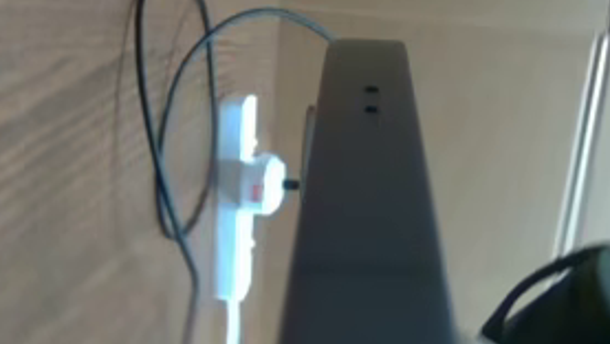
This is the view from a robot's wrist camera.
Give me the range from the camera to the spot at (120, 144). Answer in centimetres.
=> 41.2 centimetres.
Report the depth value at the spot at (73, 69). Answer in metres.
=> 0.342 metres.
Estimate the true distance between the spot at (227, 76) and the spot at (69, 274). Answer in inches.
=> 14.2 inches.
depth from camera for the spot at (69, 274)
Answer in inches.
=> 14.0 inches.
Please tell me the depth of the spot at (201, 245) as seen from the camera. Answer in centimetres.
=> 63.7 centimetres.
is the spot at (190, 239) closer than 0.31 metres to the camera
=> No.
